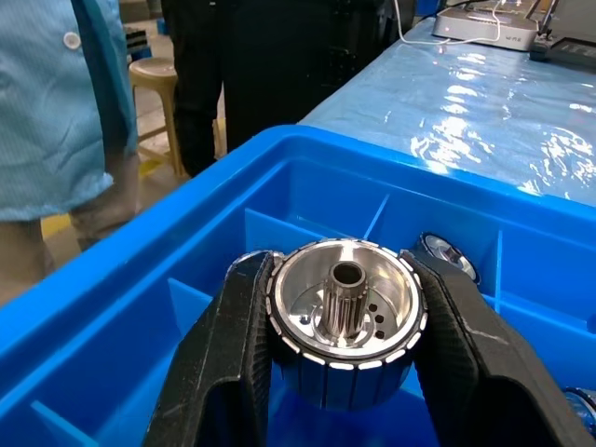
the shiny silver-grey metal roller near (x=347, y=322) compared to the point at (x=567, y=119), nearer: The shiny silver-grey metal roller near (x=347, y=322).
3D dist the point at (x=543, y=36) to the point at (x=29, y=372): 37.2 inches.
the point at (x=220, y=212) range from camera: 6.1 inches.
the point at (x=89, y=320) range from camera: 4.1 inches.
